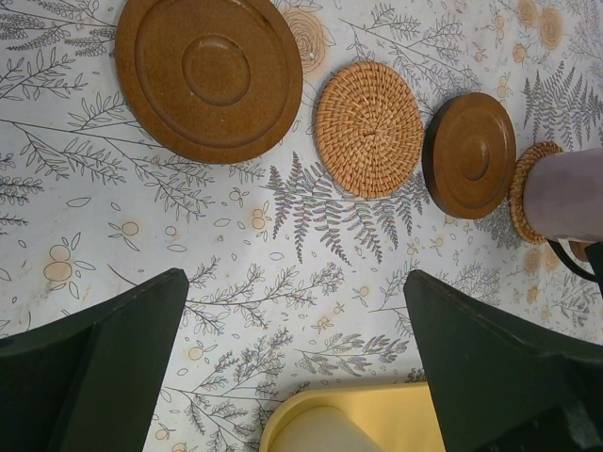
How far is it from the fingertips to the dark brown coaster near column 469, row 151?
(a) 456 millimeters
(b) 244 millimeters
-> (b) 244 millimeters
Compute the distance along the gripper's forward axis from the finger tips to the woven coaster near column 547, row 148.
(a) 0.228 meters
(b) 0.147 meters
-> (a) 0.228 meters
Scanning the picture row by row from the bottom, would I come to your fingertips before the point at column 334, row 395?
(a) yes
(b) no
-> (b) no
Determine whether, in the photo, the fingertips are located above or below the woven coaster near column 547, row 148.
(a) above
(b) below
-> (b) below
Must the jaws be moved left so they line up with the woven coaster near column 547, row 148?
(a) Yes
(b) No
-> (b) No
